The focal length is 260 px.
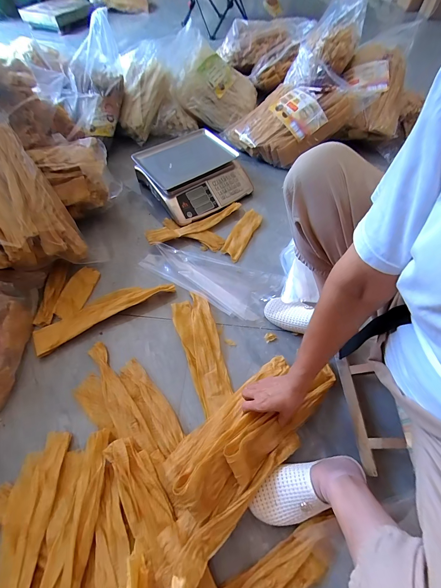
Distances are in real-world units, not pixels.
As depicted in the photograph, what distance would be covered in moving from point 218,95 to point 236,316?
3.134 ft

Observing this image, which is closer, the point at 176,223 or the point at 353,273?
the point at 353,273

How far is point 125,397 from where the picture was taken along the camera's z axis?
1.978ft

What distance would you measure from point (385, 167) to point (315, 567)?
4.328 ft

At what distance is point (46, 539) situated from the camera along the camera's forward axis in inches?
18.61

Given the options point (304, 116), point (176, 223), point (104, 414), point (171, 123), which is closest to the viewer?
point (104, 414)

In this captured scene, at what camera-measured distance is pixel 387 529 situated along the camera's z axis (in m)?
0.315

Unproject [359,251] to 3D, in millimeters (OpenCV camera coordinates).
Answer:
(164, -50, 309)

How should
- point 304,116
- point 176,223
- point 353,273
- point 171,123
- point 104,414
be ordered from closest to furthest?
point 353,273 → point 104,414 → point 176,223 → point 304,116 → point 171,123

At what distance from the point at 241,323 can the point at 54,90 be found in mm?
1008

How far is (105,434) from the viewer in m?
0.552

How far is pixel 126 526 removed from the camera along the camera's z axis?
0.489 metres

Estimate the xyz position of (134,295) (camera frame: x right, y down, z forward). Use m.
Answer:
(-0.240, 0.004, 0.726)

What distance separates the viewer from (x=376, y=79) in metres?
1.042

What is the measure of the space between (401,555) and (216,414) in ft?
1.207

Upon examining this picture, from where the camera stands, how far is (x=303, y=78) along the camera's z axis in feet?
3.502

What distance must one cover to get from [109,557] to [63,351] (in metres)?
0.438

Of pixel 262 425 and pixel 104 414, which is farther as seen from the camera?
pixel 104 414

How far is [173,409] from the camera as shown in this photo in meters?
0.593

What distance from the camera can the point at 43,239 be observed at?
2.194 ft

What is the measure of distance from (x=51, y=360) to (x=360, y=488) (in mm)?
723

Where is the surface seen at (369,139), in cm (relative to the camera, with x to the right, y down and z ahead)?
(60.8, -63.0, 106.6)

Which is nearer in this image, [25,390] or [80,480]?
[80,480]
